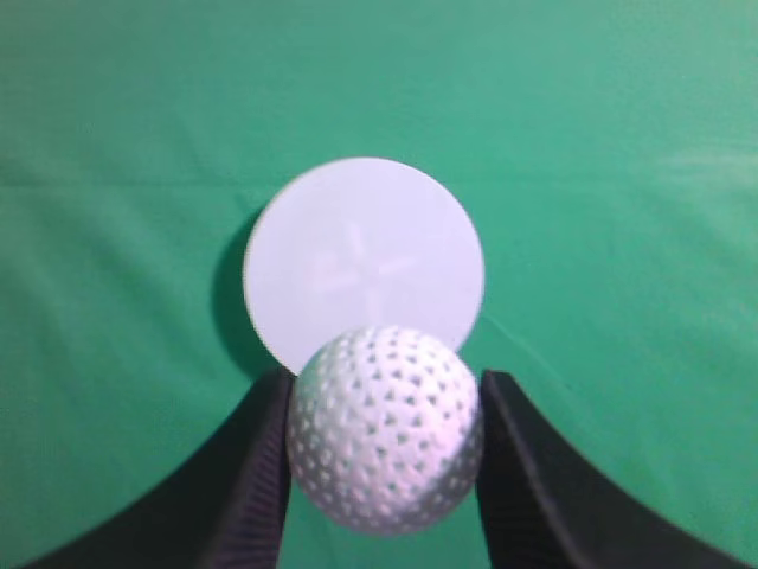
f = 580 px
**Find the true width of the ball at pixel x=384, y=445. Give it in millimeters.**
Roughly 34 mm.

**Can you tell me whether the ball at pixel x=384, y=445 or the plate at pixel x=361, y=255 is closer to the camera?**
The ball.

